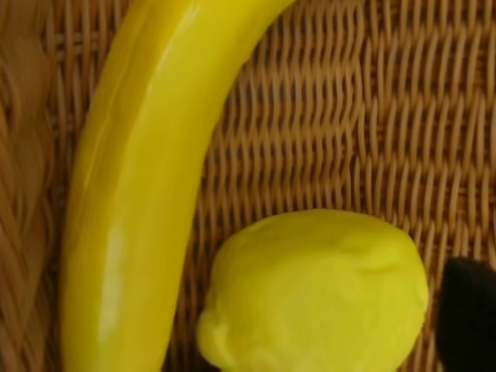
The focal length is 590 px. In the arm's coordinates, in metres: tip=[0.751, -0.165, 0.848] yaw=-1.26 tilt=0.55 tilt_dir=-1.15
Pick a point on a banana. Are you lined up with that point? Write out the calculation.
Banana: at (171, 127)
Spot straight below the gripper: (117, 208)
Gap right in the image ≈ 0.017 m
Gap up in the image ≈ 0.020 m
Image right, in the arm's axes = (cos(yaw), sin(yaw)) = (cos(-1.26), sin(-1.26)) = (0.306, -0.952)
Image up, in the arm's axes = (-sin(yaw), cos(yaw)) = (0.952, 0.306)
Move = gap right * image right + gap up * image up = 0.017 * (0.306, -0.952) + 0.020 * (0.952, 0.306) = (0.024, -0.010) m
New position = tip + move = (0.751, -0.165) + (0.024, -0.010) = (0.775, -0.175) m
Distance to move = sqrt(0.024^2 + (-0.010)^2) = 0.026 m
Lined up (within 0.02 m)? 0.026 >= 0.02, so no
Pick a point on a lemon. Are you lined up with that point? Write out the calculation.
Lemon: at (314, 293)
Spot straight below the gripper: (117, 208)
Gap right in the image ≈ 0.052 m
Gap up in the image ≈ -0.032 m
Image right, in the arm's axes = (cos(yaw), sin(yaw)) = (cos(-1.26), sin(-1.26)) = (0.306, -0.952)
Image up, in the arm's axes = (-sin(yaw), cos(yaw)) = (0.952, 0.306)
Move = gap right * image right + gap up * image up = 0.052 * (0.306, -0.952) + (-0.032) * (0.952, 0.306) = (-0.015, -0.059) m
New position = tip + move = (0.751, -0.165) + (-0.015, -0.059) = (0.736, -0.224) m
Distance to move = sqrt((-0.015)^2 + (-0.059)^2) = 0.061 m
Lined up (within 0.02 m)? 0.061 >= 0.02, so no
